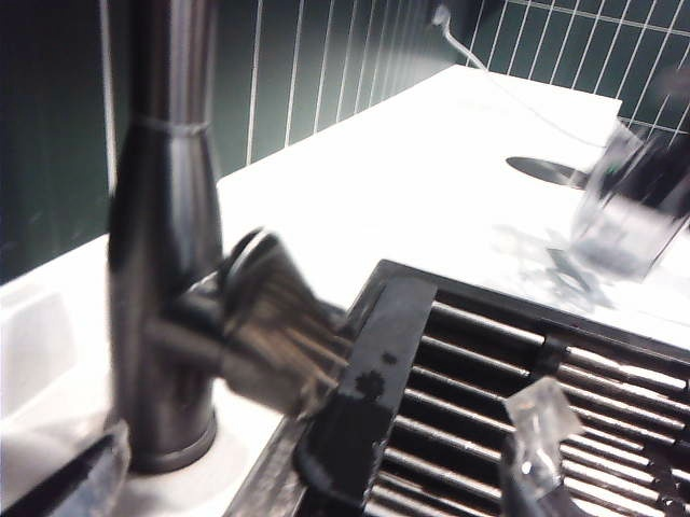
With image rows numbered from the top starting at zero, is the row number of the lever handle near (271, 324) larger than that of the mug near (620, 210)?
yes
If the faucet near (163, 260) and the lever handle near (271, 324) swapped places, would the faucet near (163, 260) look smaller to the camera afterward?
no
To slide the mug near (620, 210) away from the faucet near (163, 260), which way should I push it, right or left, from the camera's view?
right
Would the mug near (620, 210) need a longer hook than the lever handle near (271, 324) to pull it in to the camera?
yes
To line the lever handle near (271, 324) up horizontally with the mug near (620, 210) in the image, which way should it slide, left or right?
right
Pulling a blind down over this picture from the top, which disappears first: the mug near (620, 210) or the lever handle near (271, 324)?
the mug
